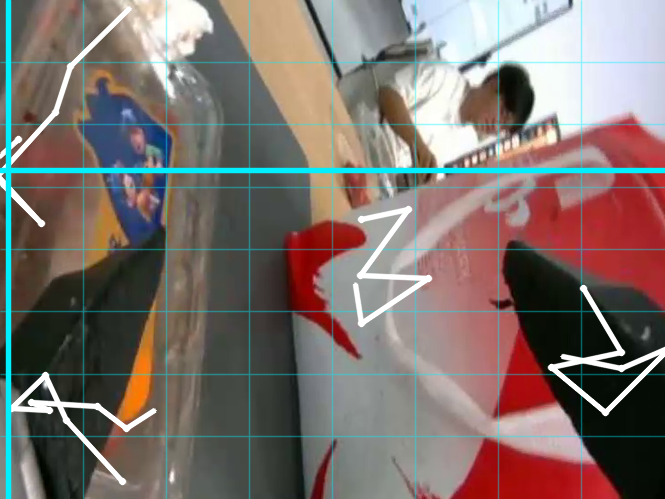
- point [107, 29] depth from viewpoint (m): 0.25
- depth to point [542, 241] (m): 0.26
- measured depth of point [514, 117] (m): 2.06
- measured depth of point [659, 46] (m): 2.91
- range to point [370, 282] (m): 0.33
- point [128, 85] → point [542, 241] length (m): 0.25
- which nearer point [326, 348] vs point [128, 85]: point [128, 85]
